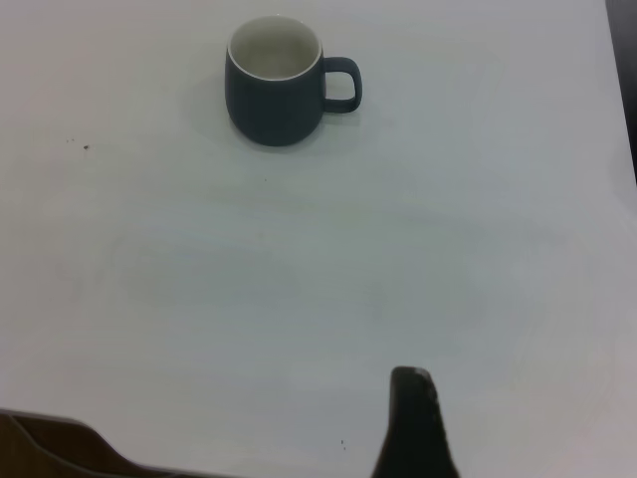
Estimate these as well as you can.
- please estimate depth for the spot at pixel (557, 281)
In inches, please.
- about 20.3 inches
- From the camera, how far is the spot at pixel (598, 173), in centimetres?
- about 57.0 centimetres
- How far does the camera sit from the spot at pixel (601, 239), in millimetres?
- about 536 millimetres
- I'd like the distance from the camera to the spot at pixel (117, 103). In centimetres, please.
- about 58.9 centimetres
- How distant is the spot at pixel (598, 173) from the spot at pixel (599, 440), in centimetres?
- about 24.7 centimetres
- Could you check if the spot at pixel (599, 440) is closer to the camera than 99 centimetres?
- yes
